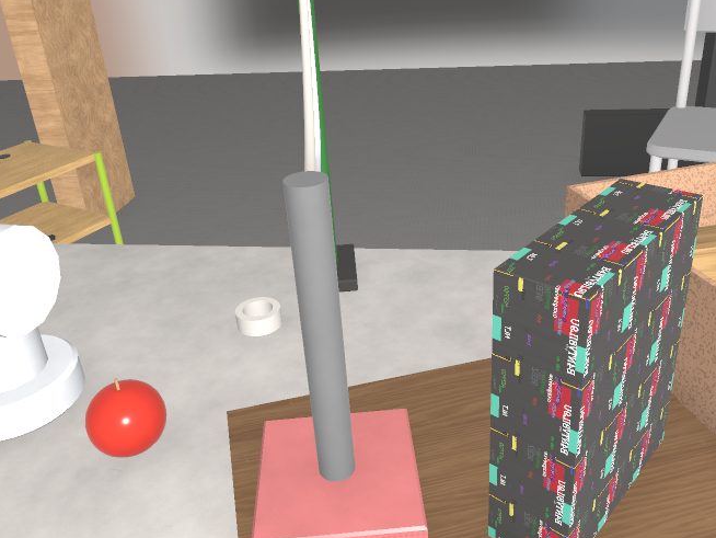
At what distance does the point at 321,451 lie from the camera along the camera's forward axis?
50.5cm

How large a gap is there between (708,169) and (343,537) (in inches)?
21.65

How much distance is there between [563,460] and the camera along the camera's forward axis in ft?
1.321

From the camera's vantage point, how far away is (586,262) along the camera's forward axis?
37.9 cm

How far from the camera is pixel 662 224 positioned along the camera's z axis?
414mm

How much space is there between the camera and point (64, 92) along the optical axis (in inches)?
96.77

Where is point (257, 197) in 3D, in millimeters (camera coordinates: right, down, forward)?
(-418, -298, 2878)

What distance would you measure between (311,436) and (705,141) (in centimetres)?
160.0

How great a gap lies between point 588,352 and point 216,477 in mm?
319

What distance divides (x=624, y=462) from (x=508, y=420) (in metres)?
0.117

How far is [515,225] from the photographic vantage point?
247.3 centimetres

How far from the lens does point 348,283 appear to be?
781mm

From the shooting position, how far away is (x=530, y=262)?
15.09 inches

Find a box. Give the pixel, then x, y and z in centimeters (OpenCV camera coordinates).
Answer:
(585, 365), at (12.1, 5.1, 36.6)

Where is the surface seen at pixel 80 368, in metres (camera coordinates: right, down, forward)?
(-0.261, 0.093, 0.656)
